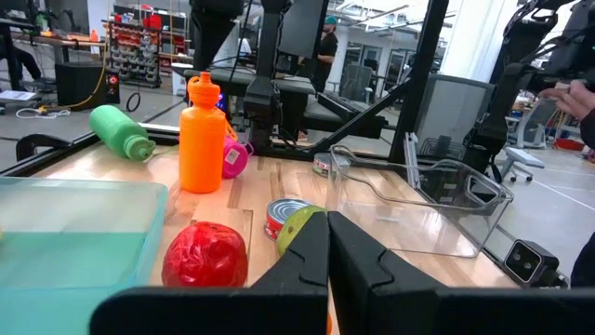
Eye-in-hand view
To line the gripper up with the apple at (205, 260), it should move ten centimetres left and eleven centimetres down.
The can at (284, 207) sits thirty-four centimetres from the gripper's fingertips.
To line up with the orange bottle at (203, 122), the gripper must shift left.
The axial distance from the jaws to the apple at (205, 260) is thirteen centimetres.
